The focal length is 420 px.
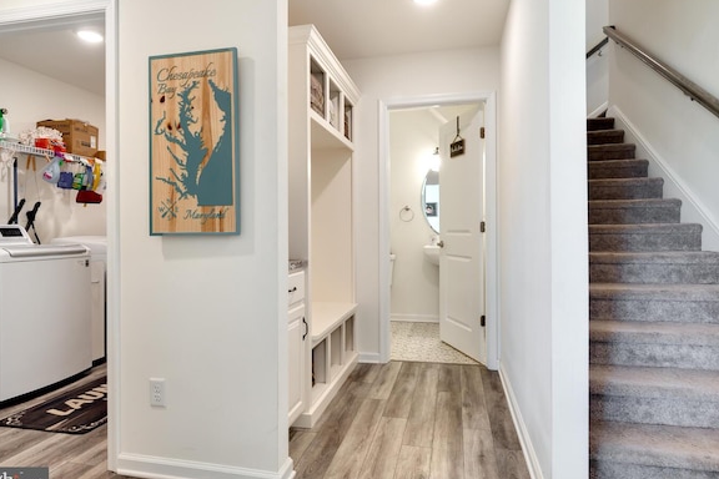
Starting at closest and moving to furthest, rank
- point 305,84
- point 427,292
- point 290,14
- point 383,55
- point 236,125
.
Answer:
1. point 236,125
2. point 305,84
3. point 290,14
4. point 383,55
5. point 427,292

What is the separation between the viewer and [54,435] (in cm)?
218

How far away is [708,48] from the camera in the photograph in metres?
2.28

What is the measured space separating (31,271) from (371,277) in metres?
2.30

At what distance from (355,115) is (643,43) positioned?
2.22m

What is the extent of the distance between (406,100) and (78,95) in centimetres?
312

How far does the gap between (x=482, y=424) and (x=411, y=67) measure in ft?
8.50

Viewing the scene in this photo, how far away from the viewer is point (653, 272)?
232 centimetres

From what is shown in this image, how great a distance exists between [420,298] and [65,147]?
146 inches

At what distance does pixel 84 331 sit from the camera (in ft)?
10.1

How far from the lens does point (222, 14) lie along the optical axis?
168 cm

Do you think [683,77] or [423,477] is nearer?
[423,477]

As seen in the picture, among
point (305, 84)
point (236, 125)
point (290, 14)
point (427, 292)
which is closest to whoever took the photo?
point (236, 125)

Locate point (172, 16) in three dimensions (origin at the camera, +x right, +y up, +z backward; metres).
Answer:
(-0.78, 0.93, -1.72)

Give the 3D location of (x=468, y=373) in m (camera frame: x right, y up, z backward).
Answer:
(0.81, -0.99, -3.12)

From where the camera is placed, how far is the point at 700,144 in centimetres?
237

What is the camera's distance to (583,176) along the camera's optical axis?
4.57 ft

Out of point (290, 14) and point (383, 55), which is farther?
point (383, 55)

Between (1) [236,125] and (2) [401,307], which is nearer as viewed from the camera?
(1) [236,125]

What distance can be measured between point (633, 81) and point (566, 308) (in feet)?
9.05

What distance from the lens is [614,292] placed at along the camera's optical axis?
214 centimetres

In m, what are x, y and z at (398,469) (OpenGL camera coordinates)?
(0.17, -1.00, -1.85)

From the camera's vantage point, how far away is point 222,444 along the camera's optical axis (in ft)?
5.68
